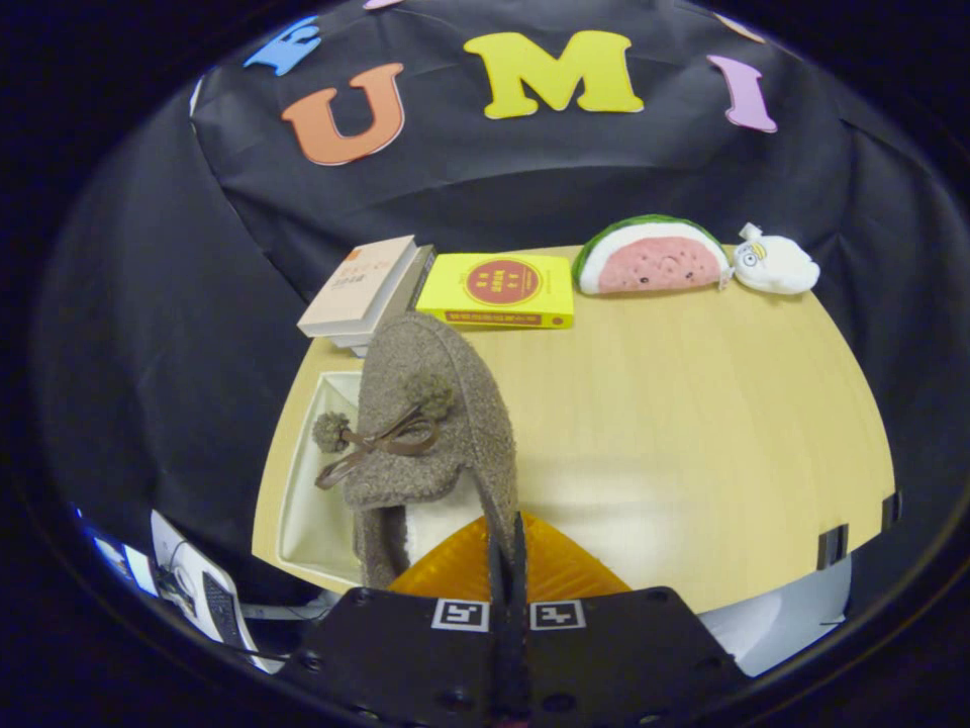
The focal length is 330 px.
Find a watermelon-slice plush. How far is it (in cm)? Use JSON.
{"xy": [653, 254], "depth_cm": 49.8}
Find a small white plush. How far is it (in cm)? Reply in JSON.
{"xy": [778, 269], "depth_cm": 46.0}
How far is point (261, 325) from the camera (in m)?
0.763
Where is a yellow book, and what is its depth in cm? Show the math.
Position in the image: (491, 289)
Opposite edges: (423, 287), (572, 292)
Size in pixels = sqrt((572 - 423)^2 + (292 - 287)^2) = 149 px
Physical size ≈ 26.5 cm
Depth = focal length * physical size / size in pixels = 330 * 26.5 / 149 = 58.7 cm
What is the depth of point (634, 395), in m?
0.451
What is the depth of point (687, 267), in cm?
50.6
